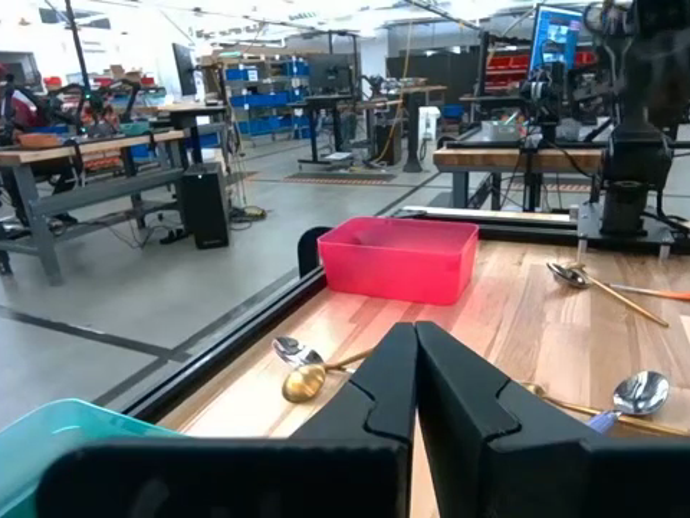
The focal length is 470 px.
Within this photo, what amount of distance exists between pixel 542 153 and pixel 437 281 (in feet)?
4.261

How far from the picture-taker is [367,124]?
587.9 centimetres

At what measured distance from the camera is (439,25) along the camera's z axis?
4.913m

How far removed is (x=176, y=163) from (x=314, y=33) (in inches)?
91.67

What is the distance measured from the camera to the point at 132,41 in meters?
4.650

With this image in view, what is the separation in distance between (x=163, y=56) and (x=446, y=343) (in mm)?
5404

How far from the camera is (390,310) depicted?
1.794 ft

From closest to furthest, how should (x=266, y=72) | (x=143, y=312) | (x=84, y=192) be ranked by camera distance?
(x=143, y=312) < (x=84, y=192) < (x=266, y=72)

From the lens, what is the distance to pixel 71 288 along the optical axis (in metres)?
3.086

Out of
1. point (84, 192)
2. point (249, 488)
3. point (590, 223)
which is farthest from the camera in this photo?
point (84, 192)

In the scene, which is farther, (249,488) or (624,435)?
(624,435)

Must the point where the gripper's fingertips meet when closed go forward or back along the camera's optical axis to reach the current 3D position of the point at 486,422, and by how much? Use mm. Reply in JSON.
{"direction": "back", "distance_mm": 48}

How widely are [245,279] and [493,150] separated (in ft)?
6.026

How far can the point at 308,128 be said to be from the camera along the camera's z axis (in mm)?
6148

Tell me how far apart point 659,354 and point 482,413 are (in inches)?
17.48

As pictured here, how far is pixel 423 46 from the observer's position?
5063 millimetres

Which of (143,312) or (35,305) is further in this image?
(35,305)

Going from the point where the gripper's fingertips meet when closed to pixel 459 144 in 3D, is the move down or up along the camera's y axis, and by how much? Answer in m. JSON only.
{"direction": "up", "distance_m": 0.487}

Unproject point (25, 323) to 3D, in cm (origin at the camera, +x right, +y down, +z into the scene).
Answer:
(-174.5, 35.1, 264.5)

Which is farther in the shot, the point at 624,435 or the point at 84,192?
the point at 84,192

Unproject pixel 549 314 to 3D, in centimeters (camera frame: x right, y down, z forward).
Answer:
(22.7, 6.1, 50.1)

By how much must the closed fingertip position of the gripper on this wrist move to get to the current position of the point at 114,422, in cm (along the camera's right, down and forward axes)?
(-15.6, 7.9, 18.0)

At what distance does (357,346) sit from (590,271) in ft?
1.139

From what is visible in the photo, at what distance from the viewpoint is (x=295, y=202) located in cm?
485.5

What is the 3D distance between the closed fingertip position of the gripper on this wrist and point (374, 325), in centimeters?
40.6

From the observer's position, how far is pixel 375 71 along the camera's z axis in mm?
5336

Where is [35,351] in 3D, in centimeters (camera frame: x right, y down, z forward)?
(-149.6, 45.0, 233.7)
